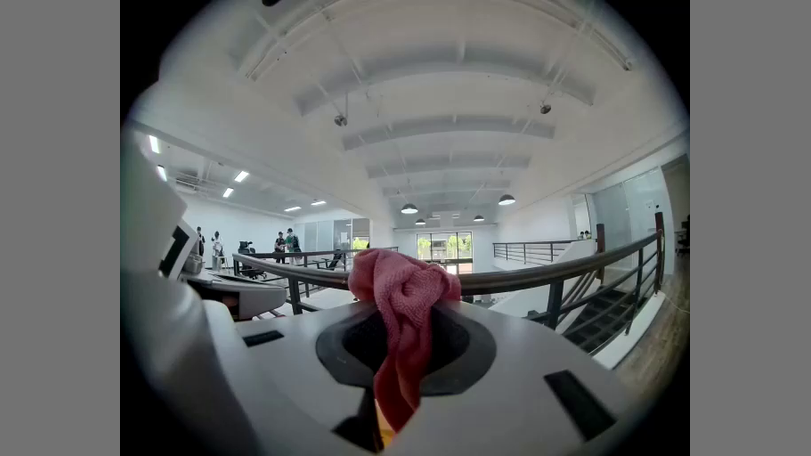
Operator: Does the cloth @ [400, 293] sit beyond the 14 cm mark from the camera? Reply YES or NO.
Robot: NO
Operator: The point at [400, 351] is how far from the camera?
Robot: About 7.9 cm
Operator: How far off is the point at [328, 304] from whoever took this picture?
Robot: About 246.8 cm
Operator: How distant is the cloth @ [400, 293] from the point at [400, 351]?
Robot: About 5.0 cm
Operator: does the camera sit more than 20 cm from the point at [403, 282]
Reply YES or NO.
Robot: NO
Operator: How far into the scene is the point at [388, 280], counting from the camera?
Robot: About 8.2 cm
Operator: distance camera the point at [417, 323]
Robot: About 7.8 cm
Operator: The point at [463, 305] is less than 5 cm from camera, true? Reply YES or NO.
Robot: NO
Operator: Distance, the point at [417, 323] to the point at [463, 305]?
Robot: About 3.2 cm
